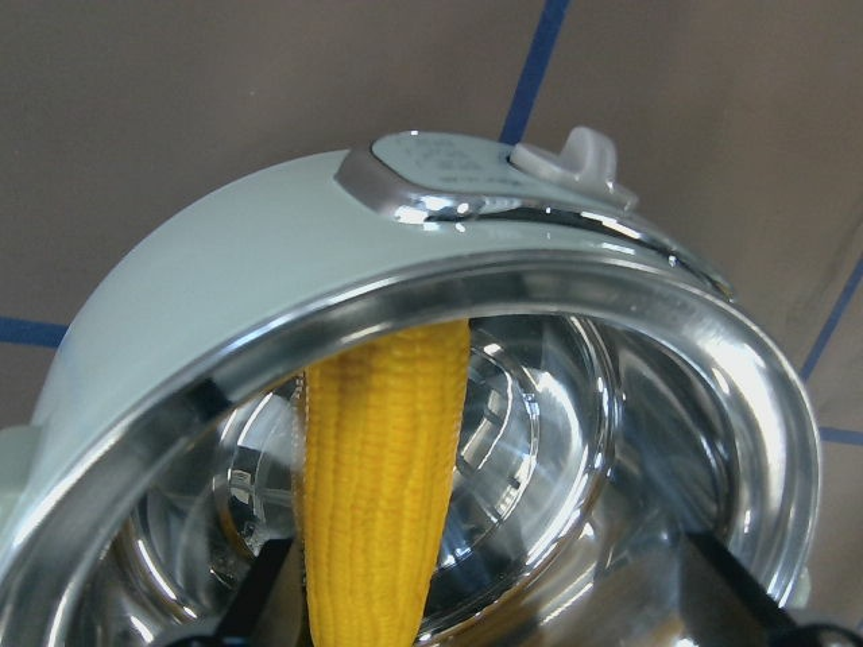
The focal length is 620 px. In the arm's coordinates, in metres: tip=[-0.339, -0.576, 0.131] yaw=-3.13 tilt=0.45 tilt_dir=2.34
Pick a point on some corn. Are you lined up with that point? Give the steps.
Corn: pixel (384, 401)
Where the gripper would land: (438, 467)
Offset right in the picture ≈ -0.016 m
Offset up in the picture ≈ 0.027 m
Picture right, in the arm's axes = (cos(yaw), sin(yaw)) = (cos(-3.13), sin(-3.13)) = (-1.000, -0.012)
Picture up, in the arm's axes = (-sin(yaw), cos(yaw)) = (0.012, -1.000)
Move = offset right × picture right + offset up × picture up = -0.016 × (-1.000, -0.012) + 0.027 × (0.012, -1.000) = (0.016, -0.027) m
Goal = tip + move = (-0.339, -0.576) + (0.016, -0.027) = (-0.323, -0.603) m
Distance to move = √(0.016² + (-0.027)²) = 0.031 m
Lined up (within 0.02 m)? 0.031 ≥ 0.02, so no
